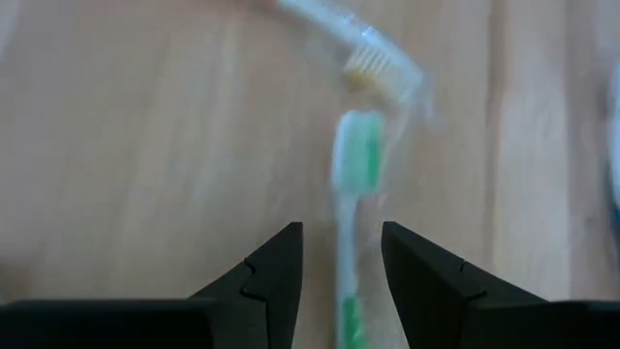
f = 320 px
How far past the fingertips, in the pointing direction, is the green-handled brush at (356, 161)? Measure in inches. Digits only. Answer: 0.9
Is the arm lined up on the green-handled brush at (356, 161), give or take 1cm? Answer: No.
